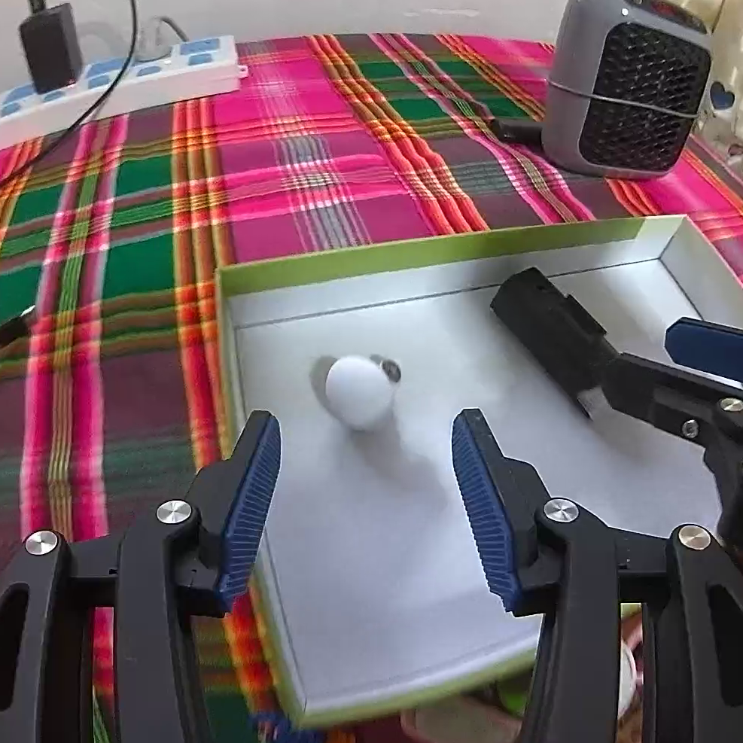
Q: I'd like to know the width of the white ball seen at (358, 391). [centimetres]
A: 2.4
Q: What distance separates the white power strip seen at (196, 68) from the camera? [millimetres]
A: 299
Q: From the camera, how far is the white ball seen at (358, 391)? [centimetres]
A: 15.0
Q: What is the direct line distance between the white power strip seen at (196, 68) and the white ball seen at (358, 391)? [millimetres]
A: 282
